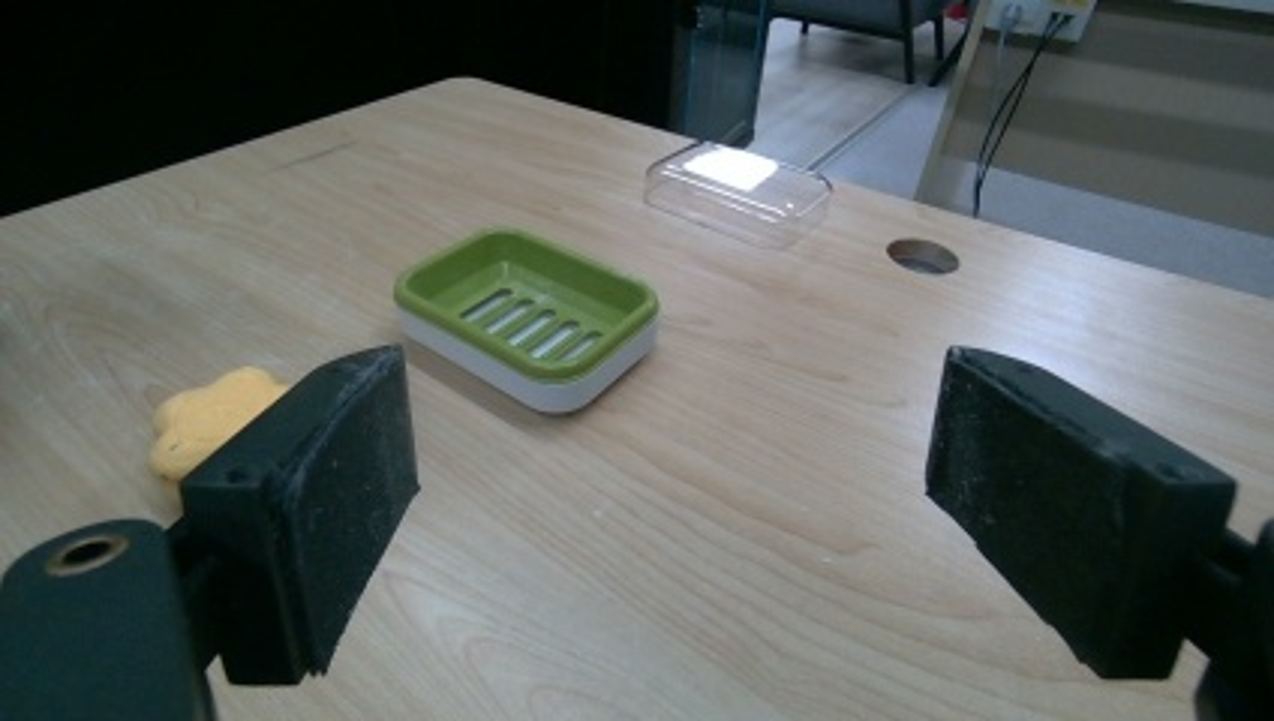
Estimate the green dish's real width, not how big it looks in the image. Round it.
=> 0.13 m
